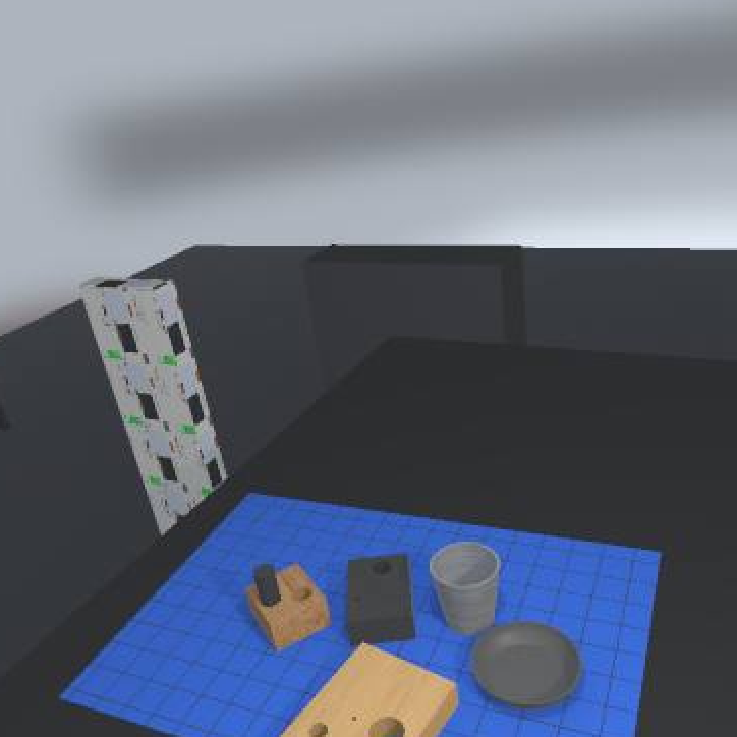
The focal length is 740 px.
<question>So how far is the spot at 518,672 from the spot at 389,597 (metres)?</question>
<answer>0.176</answer>
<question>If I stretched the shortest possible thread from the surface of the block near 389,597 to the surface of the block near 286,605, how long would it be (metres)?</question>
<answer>0.026</answer>
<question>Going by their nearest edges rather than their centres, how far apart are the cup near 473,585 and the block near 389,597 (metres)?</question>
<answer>0.034</answer>
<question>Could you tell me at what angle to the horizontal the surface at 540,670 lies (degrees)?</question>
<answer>0</answer>
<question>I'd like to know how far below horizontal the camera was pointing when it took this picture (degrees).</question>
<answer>24</answer>
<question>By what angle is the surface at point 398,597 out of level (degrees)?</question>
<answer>0</answer>
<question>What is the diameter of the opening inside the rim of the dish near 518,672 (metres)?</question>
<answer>0.116</answer>
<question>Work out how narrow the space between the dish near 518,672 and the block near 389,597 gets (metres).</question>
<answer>0.080</answer>
